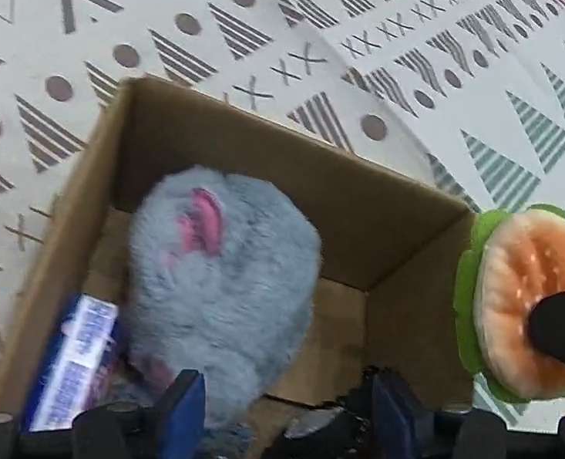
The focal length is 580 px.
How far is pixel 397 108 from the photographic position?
38.7cm

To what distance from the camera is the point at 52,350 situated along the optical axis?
0.19m

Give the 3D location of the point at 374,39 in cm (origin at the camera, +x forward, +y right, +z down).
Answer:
(41.5, 6.9, -14.4)

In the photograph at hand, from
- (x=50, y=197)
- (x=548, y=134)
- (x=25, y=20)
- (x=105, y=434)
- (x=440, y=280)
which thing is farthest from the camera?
(x=548, y=134)

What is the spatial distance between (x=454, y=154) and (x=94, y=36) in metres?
0.25

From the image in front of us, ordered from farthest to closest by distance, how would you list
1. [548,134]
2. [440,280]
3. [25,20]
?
1. [548,134]
2. [25,20]
3. [440,280]

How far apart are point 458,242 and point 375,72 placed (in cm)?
20.3

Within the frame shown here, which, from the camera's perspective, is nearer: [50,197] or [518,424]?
[50,197]

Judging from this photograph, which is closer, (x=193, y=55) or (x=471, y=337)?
(x=471, y=337)

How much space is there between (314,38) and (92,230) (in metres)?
0.20

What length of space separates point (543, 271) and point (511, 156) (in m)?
0.28

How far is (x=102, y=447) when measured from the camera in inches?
3.27

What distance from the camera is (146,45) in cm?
32.2

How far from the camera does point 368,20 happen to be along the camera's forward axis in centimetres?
42.2

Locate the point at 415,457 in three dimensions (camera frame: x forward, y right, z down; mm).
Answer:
(96, 24, 41)

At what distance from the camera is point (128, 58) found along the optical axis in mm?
315

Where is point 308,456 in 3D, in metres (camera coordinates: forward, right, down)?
(0.229, 0.011, 0.095)

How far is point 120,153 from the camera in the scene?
0.751 ft

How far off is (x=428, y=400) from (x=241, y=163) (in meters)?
0.12

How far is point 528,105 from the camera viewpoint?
0.45 meters

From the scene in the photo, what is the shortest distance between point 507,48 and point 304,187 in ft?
1.11

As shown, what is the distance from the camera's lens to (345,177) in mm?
231

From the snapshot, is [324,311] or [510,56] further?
[510,56]
